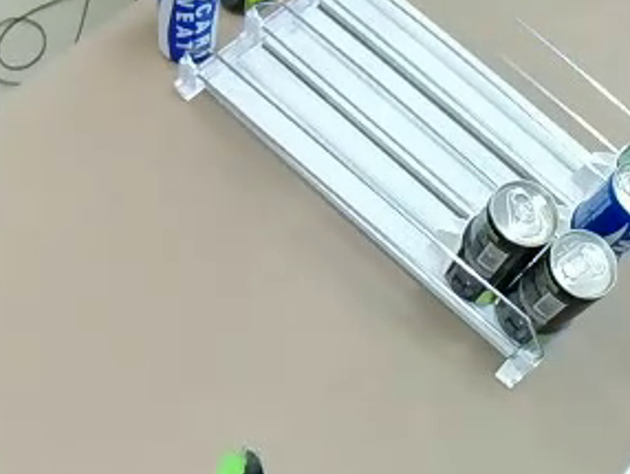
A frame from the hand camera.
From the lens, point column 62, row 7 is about 1794mm away.
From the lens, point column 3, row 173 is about 630mm away.
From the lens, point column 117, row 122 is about 662mm away.
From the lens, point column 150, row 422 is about 568mm away.
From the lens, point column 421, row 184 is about 671mm away.
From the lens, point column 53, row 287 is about 598mm away.
